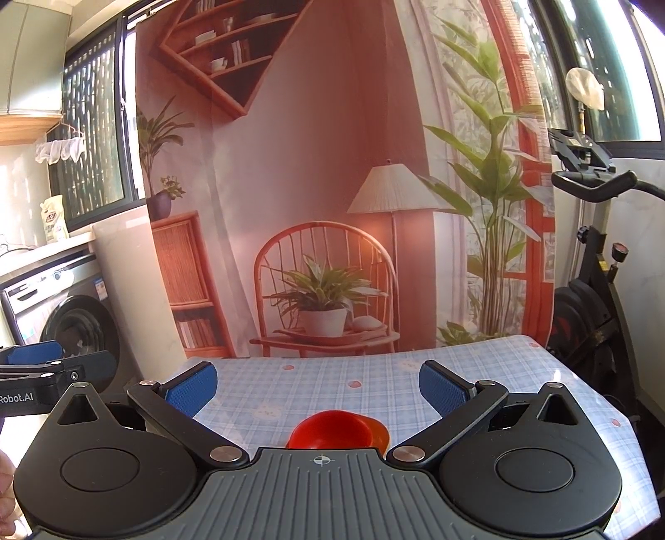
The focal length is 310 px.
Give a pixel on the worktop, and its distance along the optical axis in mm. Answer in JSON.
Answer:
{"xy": [374, 374], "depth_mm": 683}

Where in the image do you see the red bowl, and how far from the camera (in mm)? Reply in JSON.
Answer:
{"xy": [331, 430], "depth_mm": 456}

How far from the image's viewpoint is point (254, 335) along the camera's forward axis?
101.0cm

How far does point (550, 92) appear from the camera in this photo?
92.1 centimetres

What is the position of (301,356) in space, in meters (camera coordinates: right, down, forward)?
(-0.053, 0.216, 0.996)

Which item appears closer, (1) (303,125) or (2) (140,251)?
(1) (303,125)

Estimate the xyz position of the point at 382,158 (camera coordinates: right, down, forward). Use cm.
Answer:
(16.7, -33.9, 74.6)

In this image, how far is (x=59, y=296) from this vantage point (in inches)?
42.30

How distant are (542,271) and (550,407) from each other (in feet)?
3.01

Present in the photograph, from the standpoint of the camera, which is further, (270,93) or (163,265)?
(163,265)

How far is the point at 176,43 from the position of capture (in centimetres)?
69.4

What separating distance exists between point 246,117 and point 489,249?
0.78 m

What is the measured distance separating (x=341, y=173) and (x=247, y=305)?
19.41 inches

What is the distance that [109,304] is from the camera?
1.43 meters

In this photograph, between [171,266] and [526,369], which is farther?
[171,266]

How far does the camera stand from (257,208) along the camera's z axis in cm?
85.0

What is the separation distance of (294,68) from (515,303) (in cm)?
92.7

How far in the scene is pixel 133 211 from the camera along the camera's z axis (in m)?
1.29

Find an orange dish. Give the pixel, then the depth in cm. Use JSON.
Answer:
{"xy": [379, 434], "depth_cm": 45.4}

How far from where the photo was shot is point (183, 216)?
89.1cm
